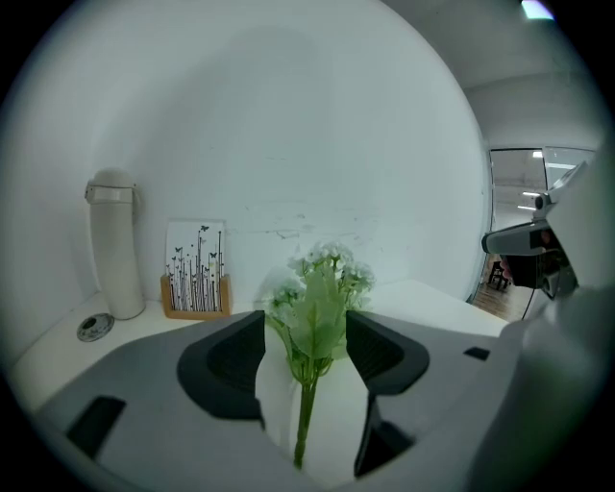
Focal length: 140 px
how far away is the surface at (386, 259) from the camera in this shot
Answer: Approximately 0.340 m
Straight-line distance, the surface at (241, 189) to the surface at (288, 147)?
Answer: Approximately 0.102 m
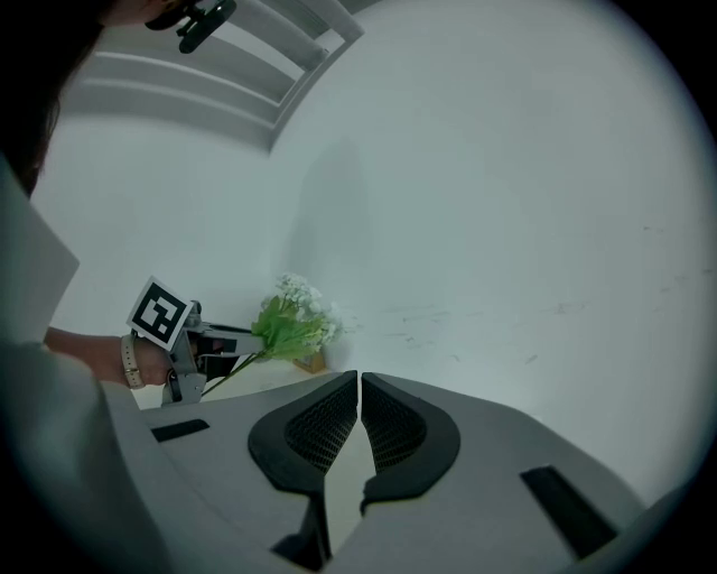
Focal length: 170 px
how far away is the surface at (255, 306) from the camera in this shot
Answer: Approximately 0.553 m
Straight-line distance, the surface at (398, 409) to the surface at (437, 313)?
Answer: Approximately 0.231 m
